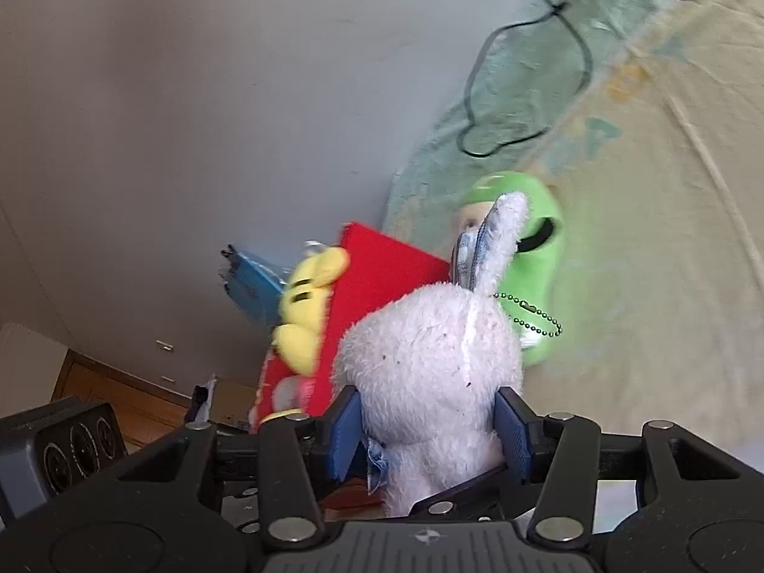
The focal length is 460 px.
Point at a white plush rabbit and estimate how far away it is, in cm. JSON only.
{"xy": [426, 362], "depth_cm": 13.1}
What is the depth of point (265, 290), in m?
1.10
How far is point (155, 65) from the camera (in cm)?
65.0
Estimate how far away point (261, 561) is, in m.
0.05
